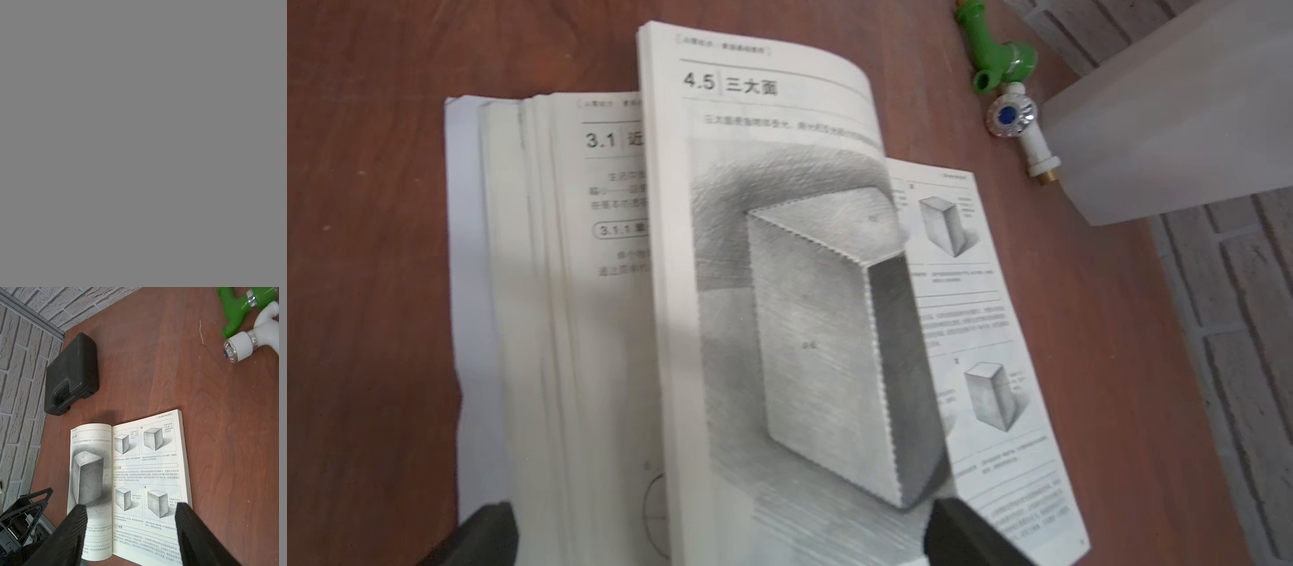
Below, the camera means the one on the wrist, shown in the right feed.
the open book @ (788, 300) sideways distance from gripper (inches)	0.8 to the right
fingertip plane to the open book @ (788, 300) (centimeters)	6.2
